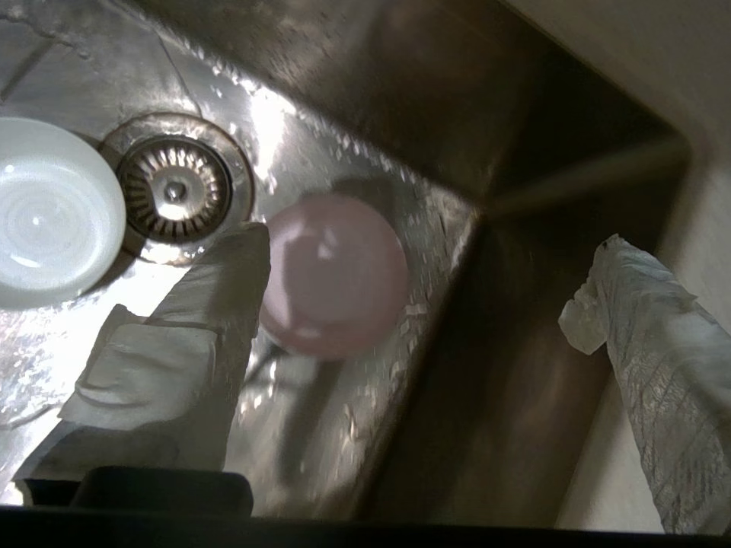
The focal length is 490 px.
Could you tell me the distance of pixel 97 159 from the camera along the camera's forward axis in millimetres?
348

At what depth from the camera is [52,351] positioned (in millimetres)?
359

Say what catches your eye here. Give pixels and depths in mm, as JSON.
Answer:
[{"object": "pale pink bowl", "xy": [334, 275], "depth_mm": 405}, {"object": "drain strainer", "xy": [173, 189], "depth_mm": 384}, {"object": "white bowl", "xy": [10, 209], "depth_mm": 351}]

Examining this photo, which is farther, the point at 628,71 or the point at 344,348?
the point at 344,348

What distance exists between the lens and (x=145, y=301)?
0.38m

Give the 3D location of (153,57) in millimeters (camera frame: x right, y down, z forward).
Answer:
(-162, -166, 382)

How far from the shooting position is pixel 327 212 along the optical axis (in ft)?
1.31

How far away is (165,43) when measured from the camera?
0.38m

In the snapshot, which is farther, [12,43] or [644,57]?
[12,43]

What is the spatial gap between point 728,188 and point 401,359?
10.37 inches

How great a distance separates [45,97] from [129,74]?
0.06 meters

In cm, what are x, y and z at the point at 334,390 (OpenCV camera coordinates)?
(-2.5, 9.6, 40.6)

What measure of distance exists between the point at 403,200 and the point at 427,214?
0.03m

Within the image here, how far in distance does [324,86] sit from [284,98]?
36mm

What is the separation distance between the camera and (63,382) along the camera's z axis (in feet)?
1.18

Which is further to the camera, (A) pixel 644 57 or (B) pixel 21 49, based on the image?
(B) pixel 21 49

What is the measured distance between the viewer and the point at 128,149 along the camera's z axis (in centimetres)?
37.7

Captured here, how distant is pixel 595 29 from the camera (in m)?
0.23
